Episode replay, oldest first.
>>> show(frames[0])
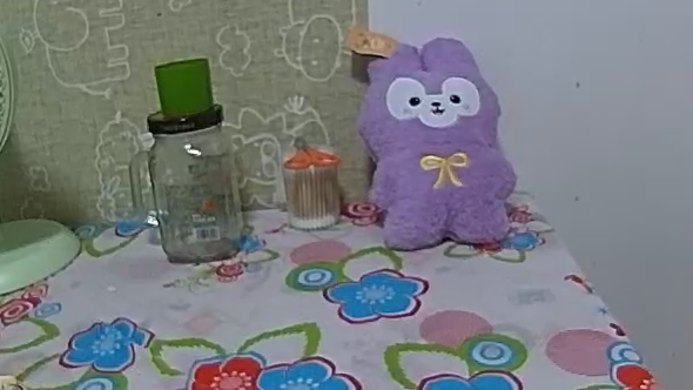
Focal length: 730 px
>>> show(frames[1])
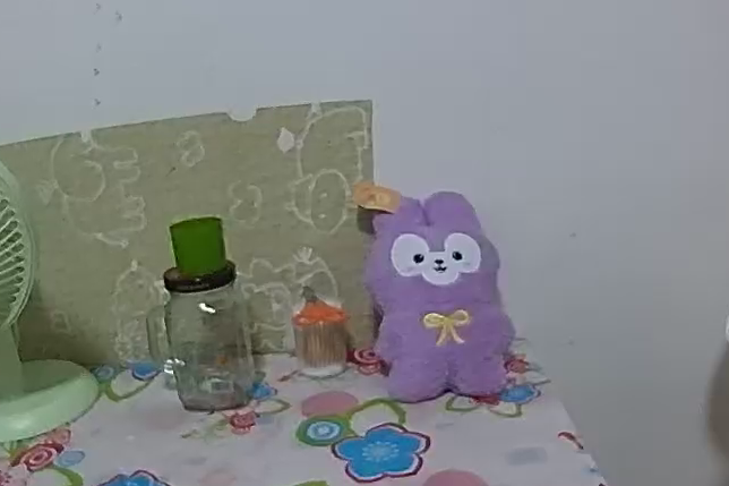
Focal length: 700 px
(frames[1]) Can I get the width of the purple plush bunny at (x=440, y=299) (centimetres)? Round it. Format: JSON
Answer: {"answer_cm": 13}
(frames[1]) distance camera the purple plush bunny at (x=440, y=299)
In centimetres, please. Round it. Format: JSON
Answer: {"answer_cm": 66}
